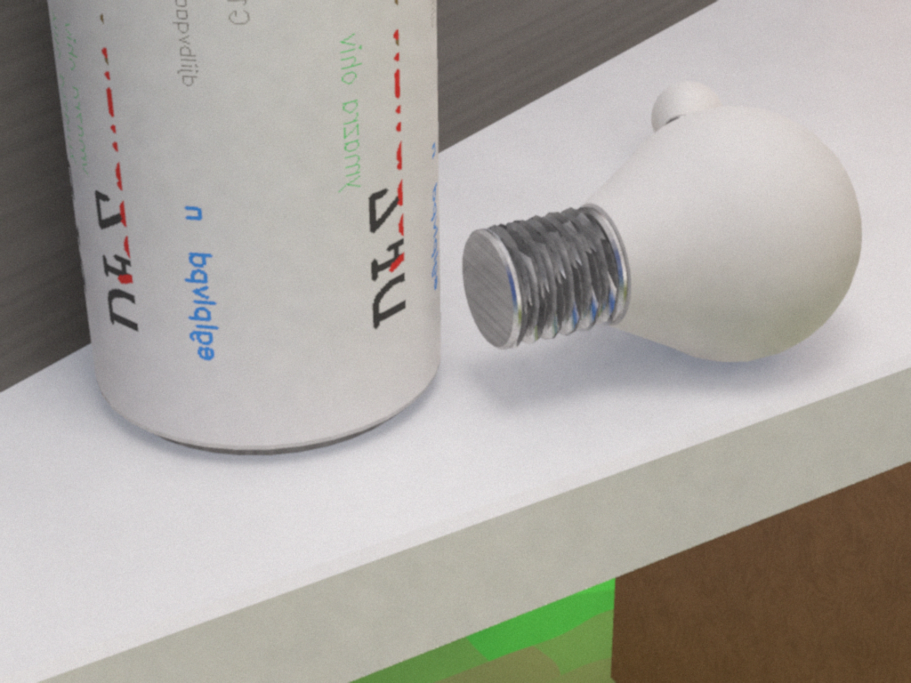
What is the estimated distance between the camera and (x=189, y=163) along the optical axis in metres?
0.311

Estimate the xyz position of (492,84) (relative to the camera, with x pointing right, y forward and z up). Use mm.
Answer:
(11, 491, 73)

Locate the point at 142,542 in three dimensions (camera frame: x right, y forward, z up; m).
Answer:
(-0.058, 0.321, -0.037)

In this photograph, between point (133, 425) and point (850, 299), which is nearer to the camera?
point (133, 425)

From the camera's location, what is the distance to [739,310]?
0.348 metres

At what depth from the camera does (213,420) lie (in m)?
0.338

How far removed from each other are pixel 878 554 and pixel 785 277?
2.523 ft

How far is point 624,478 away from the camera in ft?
1.131

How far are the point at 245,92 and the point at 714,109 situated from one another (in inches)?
4.29

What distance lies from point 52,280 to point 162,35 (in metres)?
0.089

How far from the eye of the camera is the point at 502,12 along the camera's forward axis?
1.592ft

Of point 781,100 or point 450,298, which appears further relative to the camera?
point 781,100

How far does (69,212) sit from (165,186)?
0.205 feet

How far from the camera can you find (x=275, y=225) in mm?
317

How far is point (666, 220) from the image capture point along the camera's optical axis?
1.133ft

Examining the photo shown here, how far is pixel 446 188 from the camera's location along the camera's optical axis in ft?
1.503

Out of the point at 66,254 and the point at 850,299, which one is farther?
the point at 850,299
